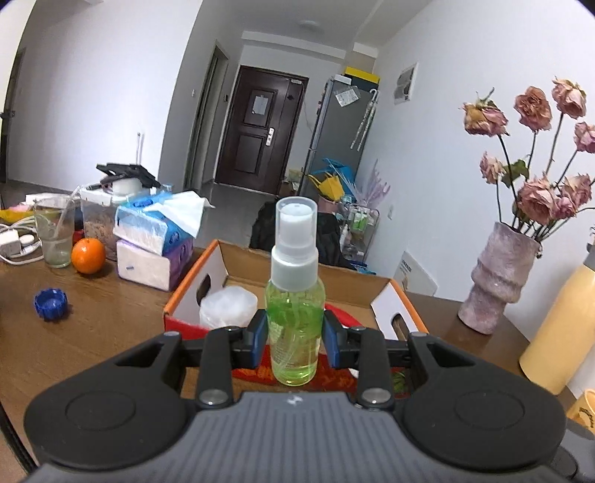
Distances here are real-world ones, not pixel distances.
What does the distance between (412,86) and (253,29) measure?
3169 millimetres

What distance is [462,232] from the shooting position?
1044 mm

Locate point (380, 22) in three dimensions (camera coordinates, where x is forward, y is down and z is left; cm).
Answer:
(217.3, -244.9, -92.0)

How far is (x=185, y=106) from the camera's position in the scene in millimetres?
2578

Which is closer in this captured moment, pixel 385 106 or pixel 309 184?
pixel 385 106

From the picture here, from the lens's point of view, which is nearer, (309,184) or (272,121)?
(309,184)

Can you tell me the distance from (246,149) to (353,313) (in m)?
4.45

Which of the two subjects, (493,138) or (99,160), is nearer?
(493,138)

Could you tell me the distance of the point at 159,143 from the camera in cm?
231.5

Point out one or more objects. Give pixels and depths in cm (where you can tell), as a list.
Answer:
- glass [56,232]
- blue gear-shaped lid [51,305]
- yellow flask [558,327]
- open cardboard box [208,271]: 40.3 cm
- food container [99,217]: 40.5 cm
- pink vase [497,275]: 46.9 cm

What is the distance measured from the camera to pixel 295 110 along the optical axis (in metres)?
4.25

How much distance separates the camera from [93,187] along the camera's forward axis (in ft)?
1.33

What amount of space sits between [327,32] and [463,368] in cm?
425.5

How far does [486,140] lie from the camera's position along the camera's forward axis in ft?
3.02

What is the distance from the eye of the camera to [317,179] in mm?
2791

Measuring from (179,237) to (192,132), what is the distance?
3.22 meters

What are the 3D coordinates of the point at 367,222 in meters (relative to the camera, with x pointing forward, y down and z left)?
(1.946, -0.182, -0.513)

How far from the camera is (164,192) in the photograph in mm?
453
